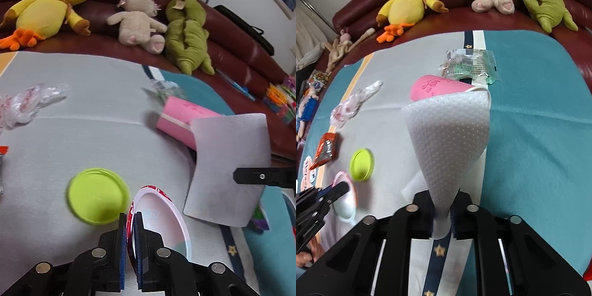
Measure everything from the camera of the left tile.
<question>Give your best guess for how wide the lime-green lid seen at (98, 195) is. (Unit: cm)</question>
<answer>6.1</answer>
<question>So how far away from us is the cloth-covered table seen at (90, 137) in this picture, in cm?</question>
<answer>20.8</answer>
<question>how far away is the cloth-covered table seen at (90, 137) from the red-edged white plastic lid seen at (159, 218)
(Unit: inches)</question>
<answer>5.0</answer>
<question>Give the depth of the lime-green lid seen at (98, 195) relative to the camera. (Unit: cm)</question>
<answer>16.7</answer>
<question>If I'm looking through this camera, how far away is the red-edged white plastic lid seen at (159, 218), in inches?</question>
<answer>5.4</answer>
